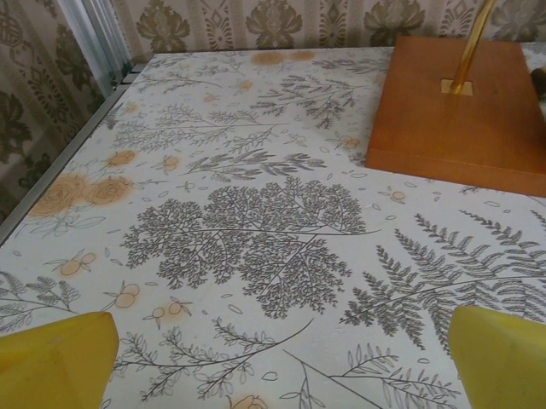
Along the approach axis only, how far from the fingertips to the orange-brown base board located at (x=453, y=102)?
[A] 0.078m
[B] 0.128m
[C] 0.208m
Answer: [C] 0.208m
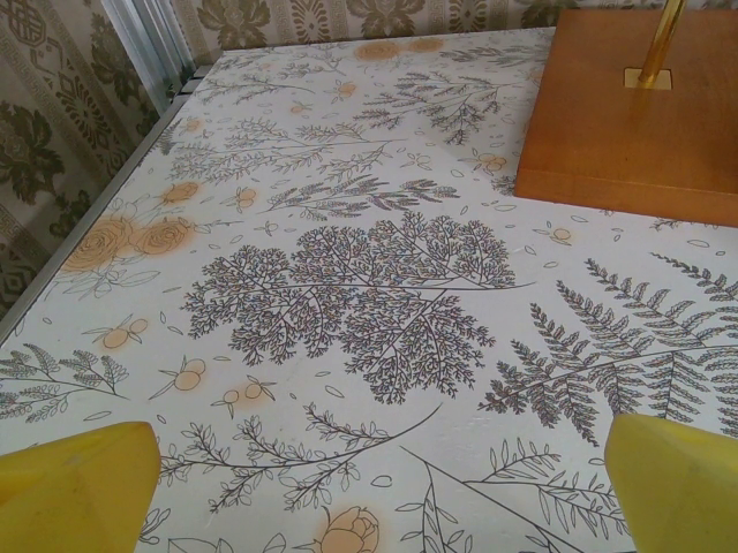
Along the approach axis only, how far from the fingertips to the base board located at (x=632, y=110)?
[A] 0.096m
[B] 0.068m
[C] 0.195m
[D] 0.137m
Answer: [C] 0.195m
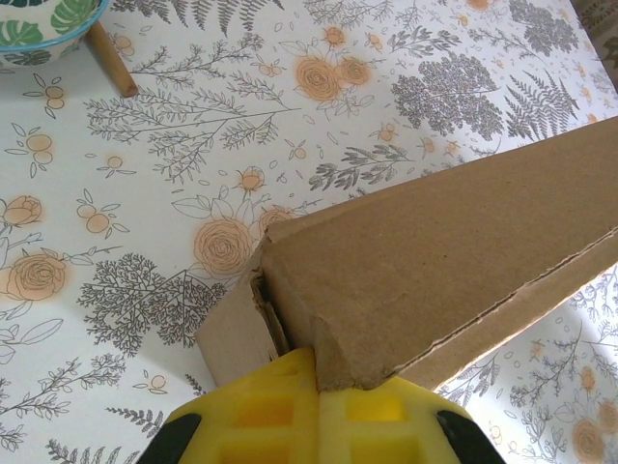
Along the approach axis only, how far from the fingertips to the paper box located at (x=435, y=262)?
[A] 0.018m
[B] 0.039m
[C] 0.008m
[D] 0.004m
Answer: [A] 0.018m
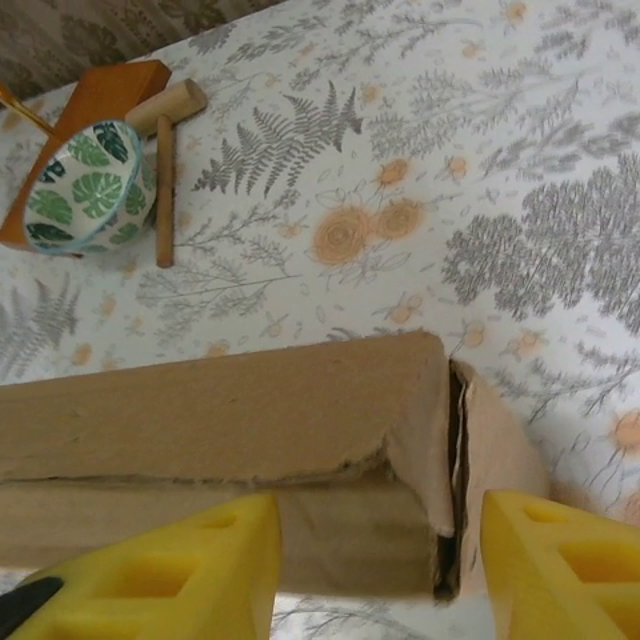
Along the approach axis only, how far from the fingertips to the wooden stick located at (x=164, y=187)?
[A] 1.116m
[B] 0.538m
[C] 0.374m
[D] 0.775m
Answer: [C] 0.374m
